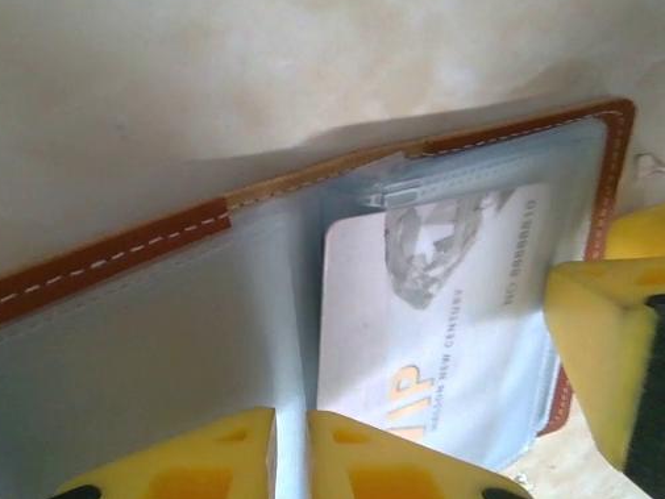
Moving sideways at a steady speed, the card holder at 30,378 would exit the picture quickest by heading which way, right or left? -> left
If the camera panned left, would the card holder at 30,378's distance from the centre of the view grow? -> no
